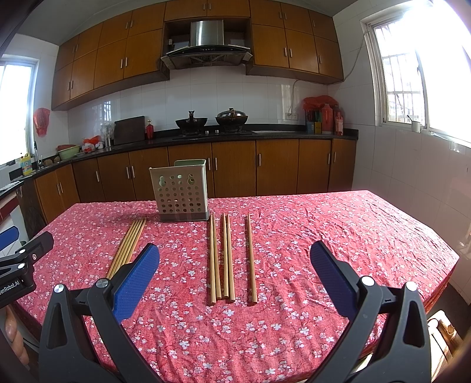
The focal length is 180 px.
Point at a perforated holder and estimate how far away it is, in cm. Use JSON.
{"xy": [179, 186], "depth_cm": 41.6}
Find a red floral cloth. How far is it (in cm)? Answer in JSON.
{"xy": [278, 338], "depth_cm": 16.4}
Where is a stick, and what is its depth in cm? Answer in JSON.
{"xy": [250, 246], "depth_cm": 34.3}
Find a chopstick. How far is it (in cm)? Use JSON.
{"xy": [224, 228], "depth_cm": 41.0}
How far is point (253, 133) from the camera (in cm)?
168.0
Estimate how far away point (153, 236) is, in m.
0.38
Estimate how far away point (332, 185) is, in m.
1.78
